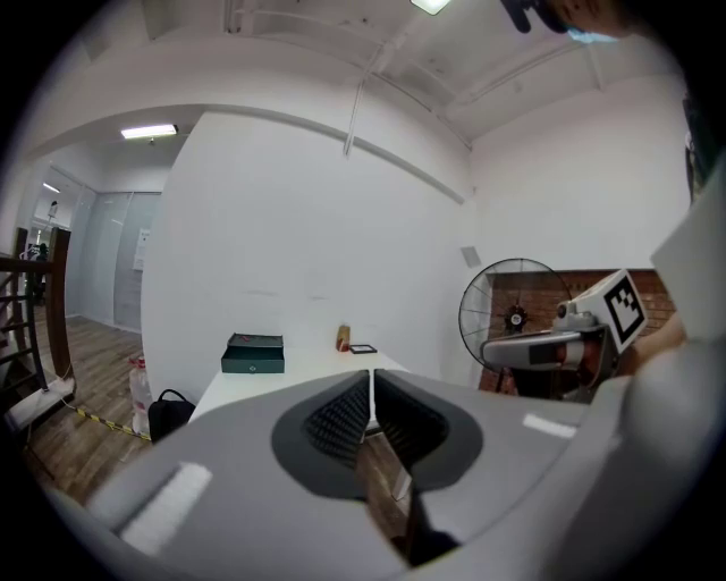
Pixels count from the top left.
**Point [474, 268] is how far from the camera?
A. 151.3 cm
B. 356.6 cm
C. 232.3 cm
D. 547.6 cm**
A. 151.3 cm

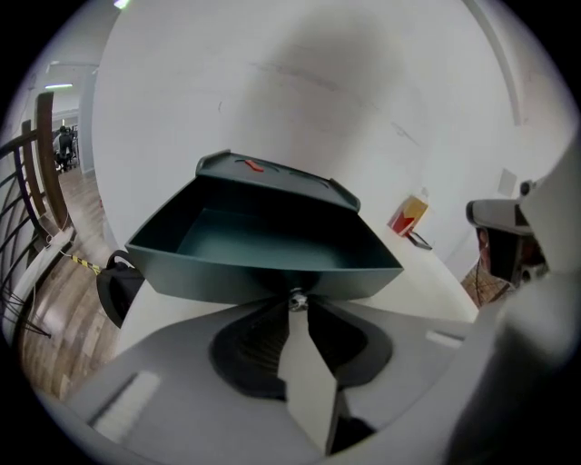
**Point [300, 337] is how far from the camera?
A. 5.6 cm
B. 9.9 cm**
B. 9.9 cm

